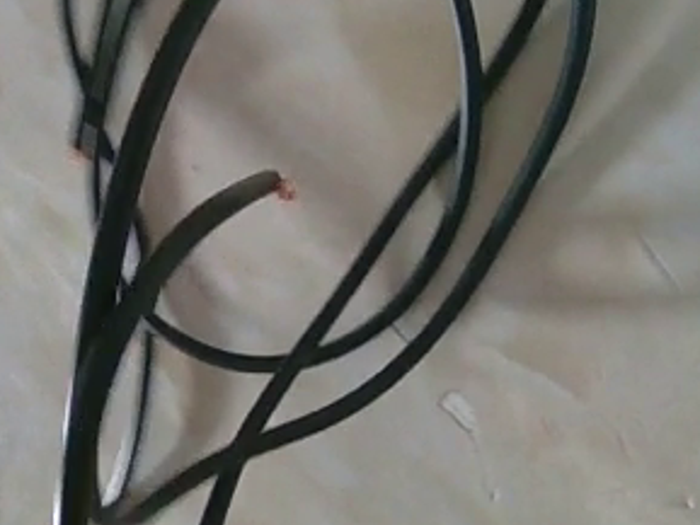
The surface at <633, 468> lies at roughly 15 cm from the camera.
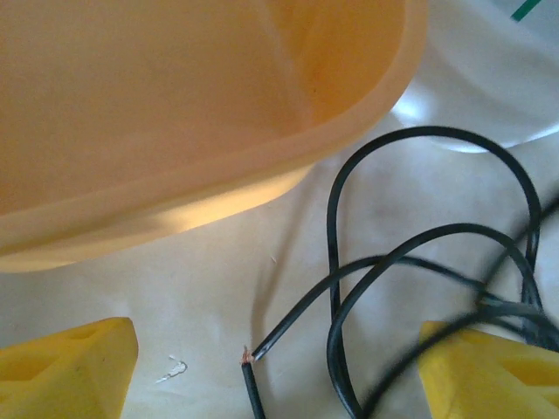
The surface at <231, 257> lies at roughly 12 cm from the camera.
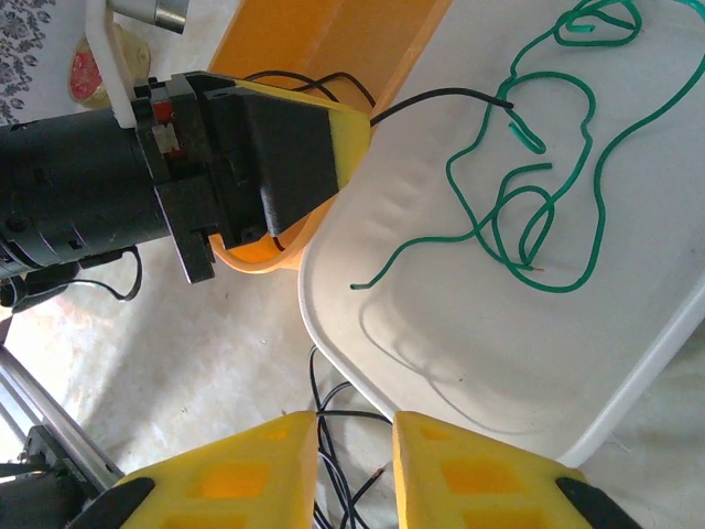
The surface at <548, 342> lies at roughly 22 cm from the camera.
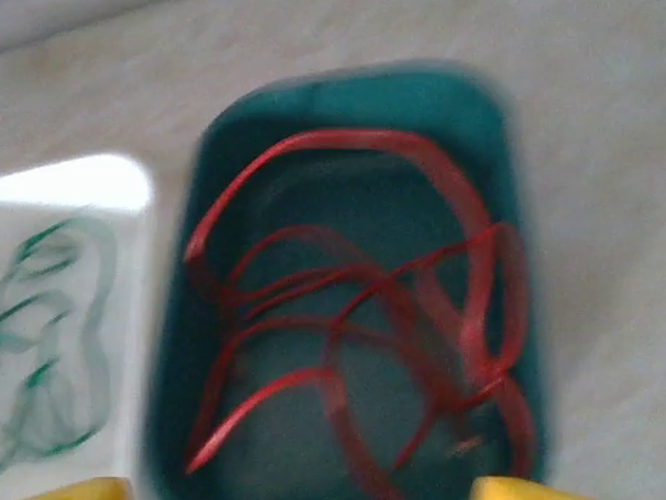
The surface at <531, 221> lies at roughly 32 cm from the camera.
